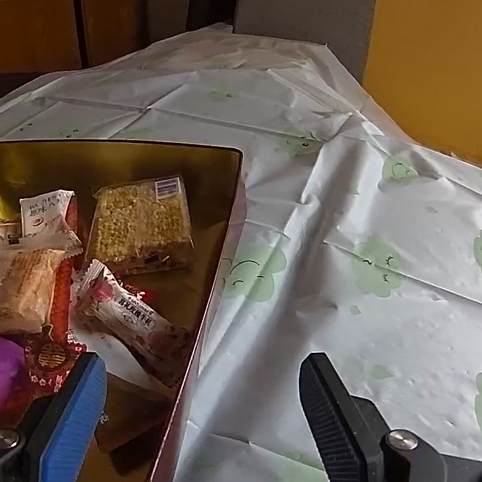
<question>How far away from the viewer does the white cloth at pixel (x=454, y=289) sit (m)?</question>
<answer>0.27 meters.</answer>
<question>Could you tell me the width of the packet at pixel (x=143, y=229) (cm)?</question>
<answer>Probably around 8 centimeters.</answer>
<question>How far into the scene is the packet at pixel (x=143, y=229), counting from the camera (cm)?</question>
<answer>It's roughly 29 centimeters from the lens.</answer>
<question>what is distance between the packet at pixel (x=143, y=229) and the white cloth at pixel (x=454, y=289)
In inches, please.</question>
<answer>Best guess: 10 inches.</answer>
